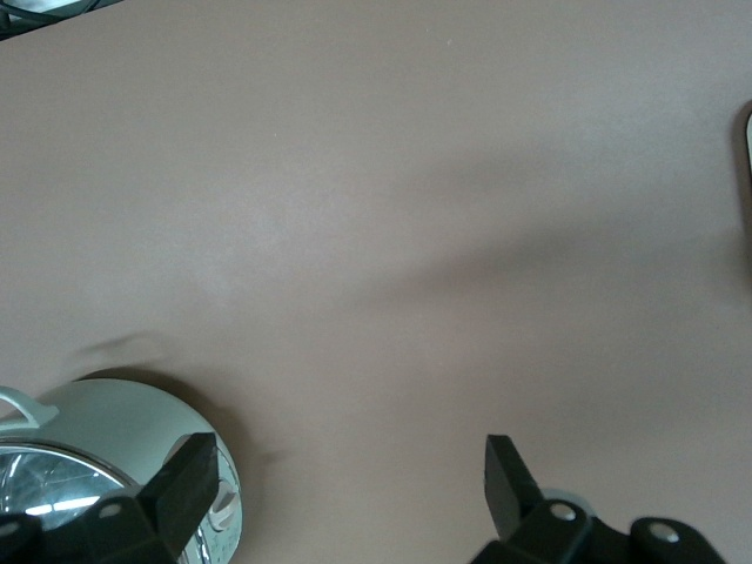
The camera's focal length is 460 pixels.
Operator: Calculate the gripper-frame translation, excluding approach, that aligns the gripper with the metal lid. Report lengths in inches.
Robot: Left 10.8 inches, then down 5.1 inches.
Operator: How far must the fingertips go to be at the rice cooker (inches)?
Robot: ~10.8 inches.
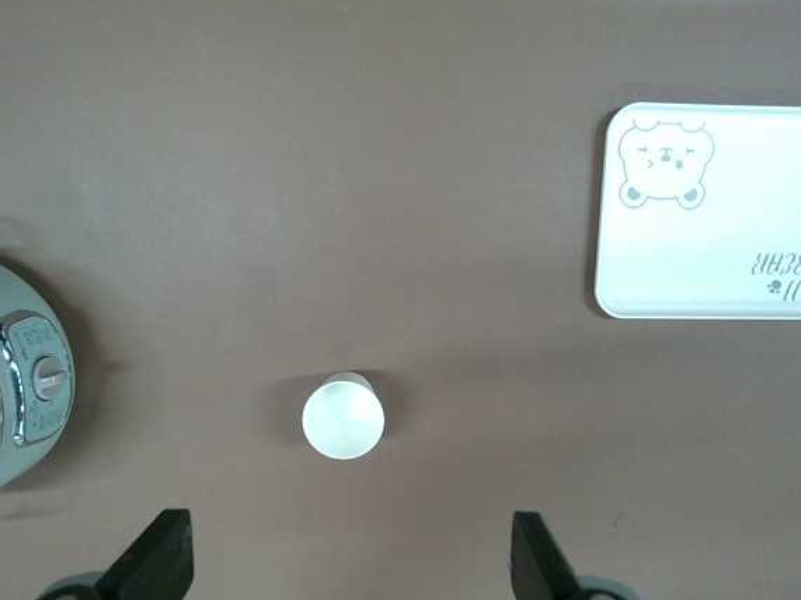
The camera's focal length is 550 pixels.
Operator: Calculate the gripper-frame translation, excluding approach, that aligns the gripper with the rice cooker. Report lengths in inches.
Robot: Left 12.2 inches, then up 0.7 inches.
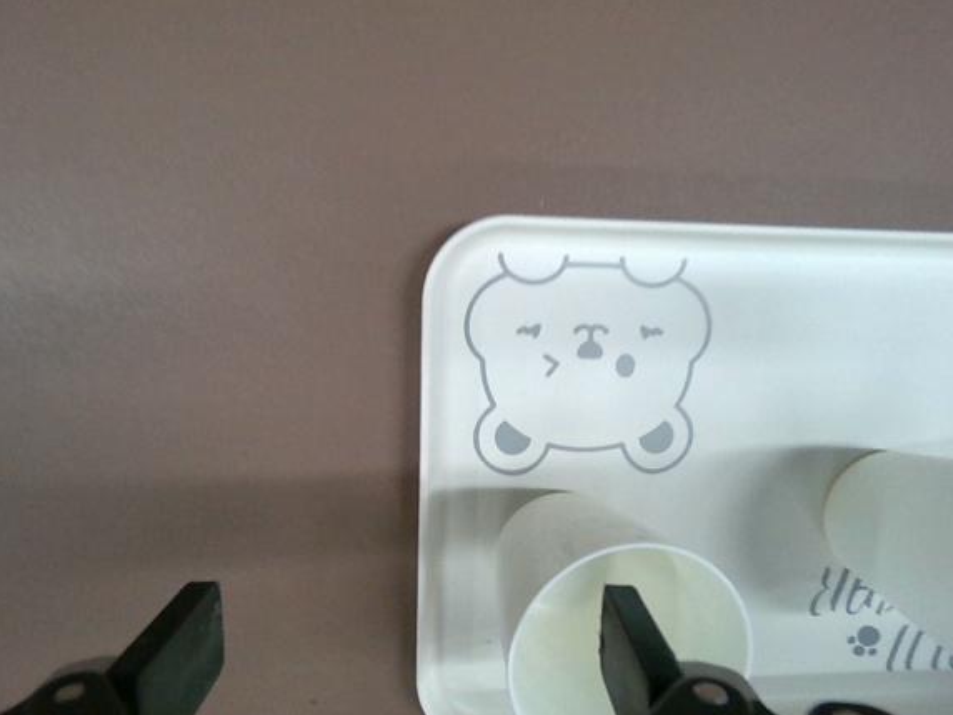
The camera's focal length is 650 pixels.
Operator: Calculate the gripper-frame translation, excluding approach, that aligns the gripper with the tray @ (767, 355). Report lengths in inches.
Robot: Right 5.6 inches, then up 2.4 inches.
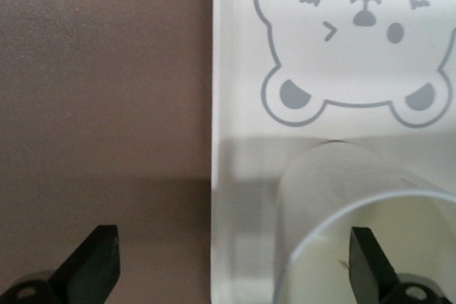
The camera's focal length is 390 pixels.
Operator: Calculate the gripper-frame translation, excluding approach, that aligns the gripper with the cup. Report lengths in inches.
Robot: Right 1.5 inches, then up 1.3 inches.
